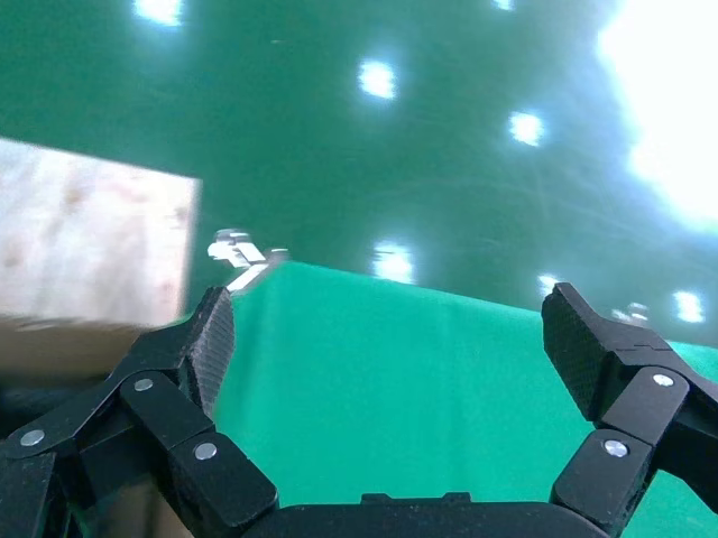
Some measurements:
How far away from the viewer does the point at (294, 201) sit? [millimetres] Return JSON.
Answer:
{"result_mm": 532}
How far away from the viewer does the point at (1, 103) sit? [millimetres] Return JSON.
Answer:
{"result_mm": 448}
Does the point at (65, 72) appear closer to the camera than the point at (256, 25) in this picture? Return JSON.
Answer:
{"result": true}
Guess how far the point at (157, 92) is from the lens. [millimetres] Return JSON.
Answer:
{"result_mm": 507}
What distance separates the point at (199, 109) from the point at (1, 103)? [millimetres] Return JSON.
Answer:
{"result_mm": 177}
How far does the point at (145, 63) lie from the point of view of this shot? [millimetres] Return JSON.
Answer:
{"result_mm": 509}
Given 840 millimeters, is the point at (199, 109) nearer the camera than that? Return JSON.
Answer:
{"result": true}
